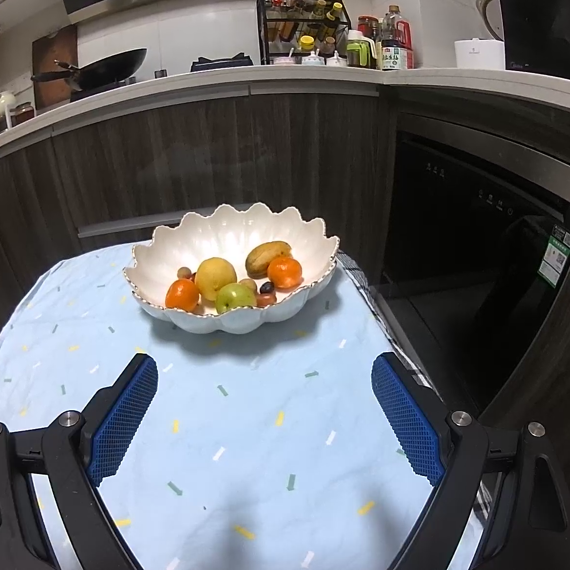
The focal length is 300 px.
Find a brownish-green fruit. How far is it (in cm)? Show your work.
Location: (264, 256)
Edges: (247, 273), (285, 242)
Apparent span = sqrt((285 - 247)^2 + (273 - 242)^2) = 49 px
Physical span: about 7.3 cm
Distance = focal length * physical span / apparent span = 300 * 7.3 / 49 = 44.7 cm
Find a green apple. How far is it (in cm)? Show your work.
Location: (234, 296)
Edges: (214, 301), (254, 292)
Apparent span = sqrt((254 - 214)^2 + (301 - 292)^2) = 41 px
Physical span: about 4.7 cm
Distance = focal length * physical span / apparent span = 300 * 4.7 / 41 = 34.4 cm
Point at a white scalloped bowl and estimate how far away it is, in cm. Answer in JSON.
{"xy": [211, 234], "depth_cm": 50.4}
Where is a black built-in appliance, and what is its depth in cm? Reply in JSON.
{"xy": [479, 239], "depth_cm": 47.4}
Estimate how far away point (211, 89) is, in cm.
65.6
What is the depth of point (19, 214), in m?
0.756
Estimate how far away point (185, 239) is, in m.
0.484
